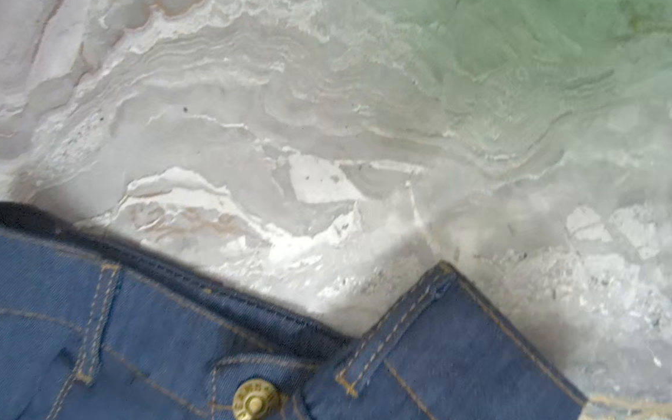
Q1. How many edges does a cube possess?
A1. A cube possesses twelve edges.

Q2. Which sits closer to the camera, the brass button at pixel x=255, y=402 or the waistband at pixel x=424, y=353, in this frame?
A2. The waistband

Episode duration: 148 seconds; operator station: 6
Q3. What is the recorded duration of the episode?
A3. The recorded duration of the episode is 148 seconds.

Q4. what is distance of the spot at x=516, y=268 to the camera
Roughly is fine. Don't use digits.
A4. Fifteen centimetres

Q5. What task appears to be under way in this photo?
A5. A denim garment appears to be being arranged or folded on a flat surface.

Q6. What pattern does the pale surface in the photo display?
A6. Swirling, marble-like veins

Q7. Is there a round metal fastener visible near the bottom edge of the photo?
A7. Yes, there is.

